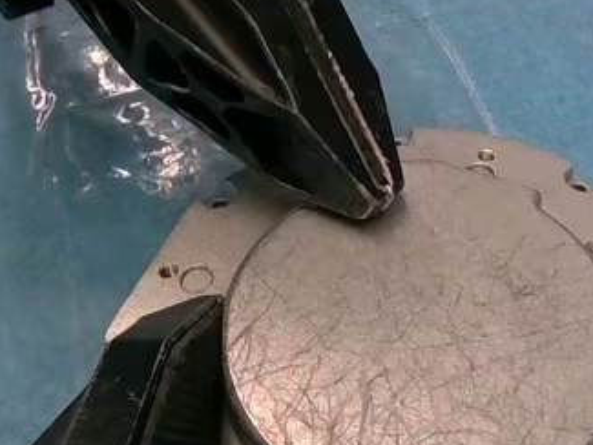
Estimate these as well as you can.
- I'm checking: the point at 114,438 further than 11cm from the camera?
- no
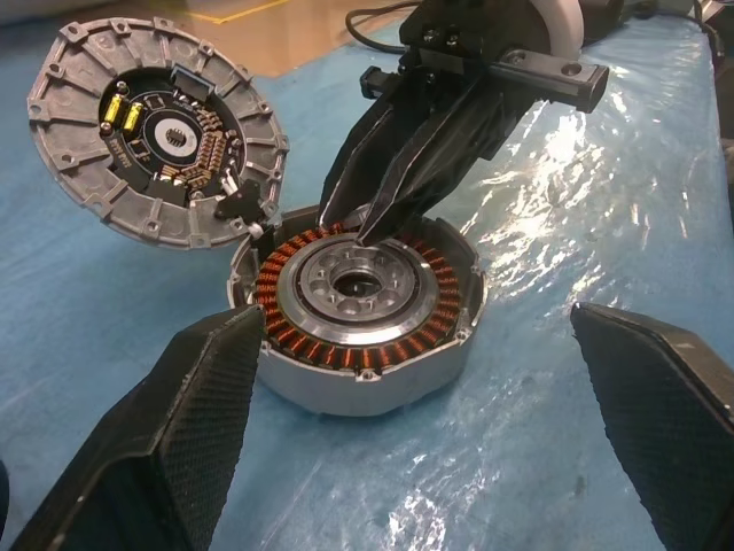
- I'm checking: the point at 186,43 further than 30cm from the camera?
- no
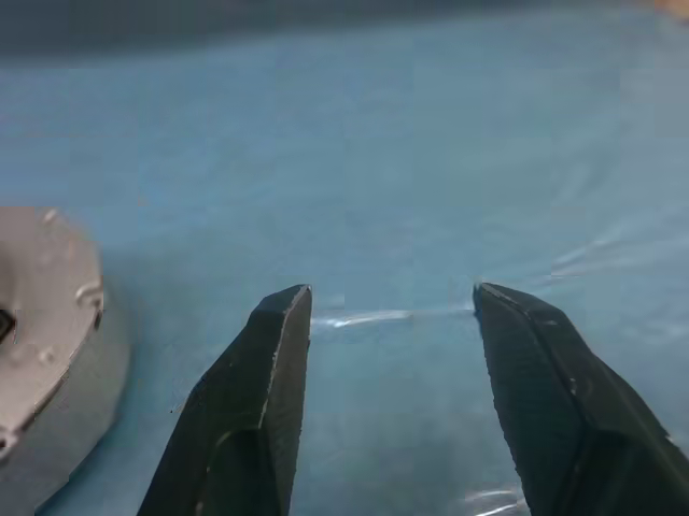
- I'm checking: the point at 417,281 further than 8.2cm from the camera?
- yes
